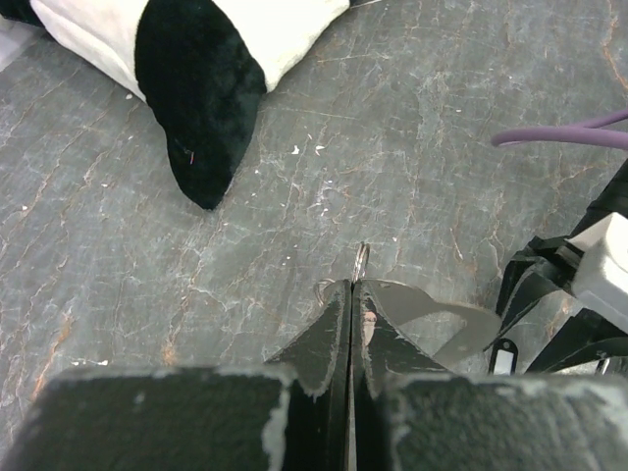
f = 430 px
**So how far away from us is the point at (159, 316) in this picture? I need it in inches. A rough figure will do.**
About 16 in

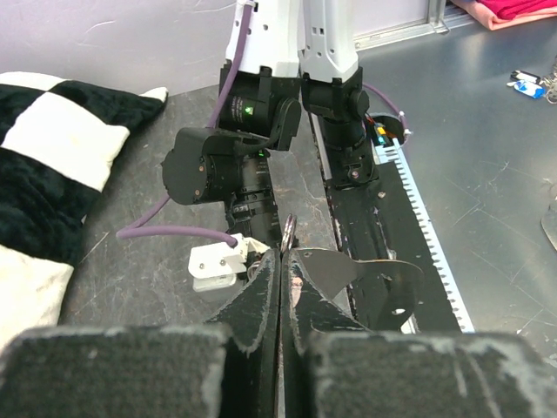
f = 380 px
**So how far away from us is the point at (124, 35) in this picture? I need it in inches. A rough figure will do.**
About 30 in

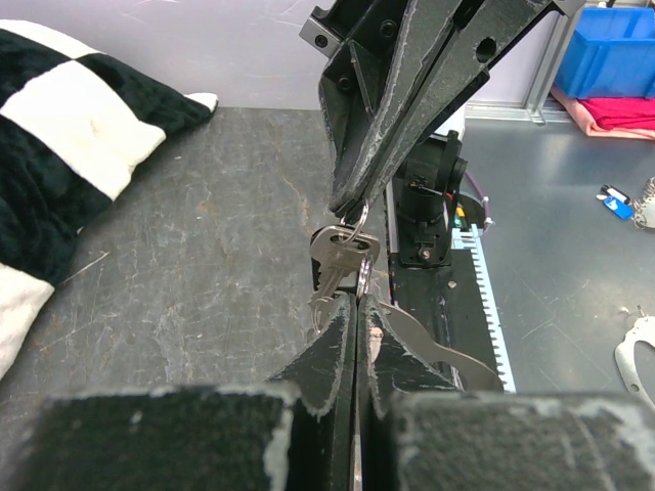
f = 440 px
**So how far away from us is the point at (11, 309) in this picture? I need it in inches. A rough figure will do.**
About 19 in

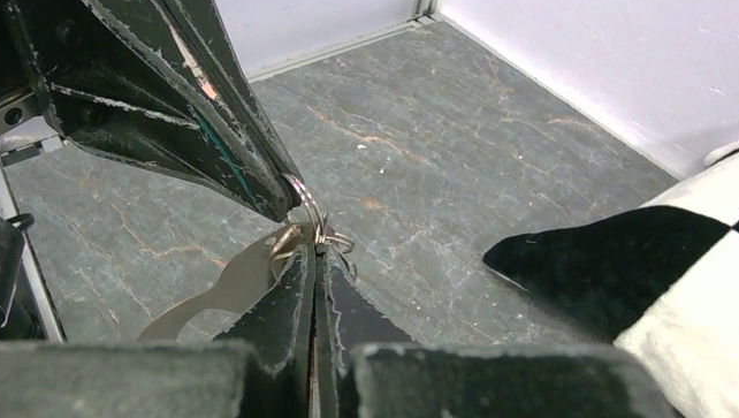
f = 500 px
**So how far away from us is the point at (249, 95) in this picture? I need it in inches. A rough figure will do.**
About 6 in

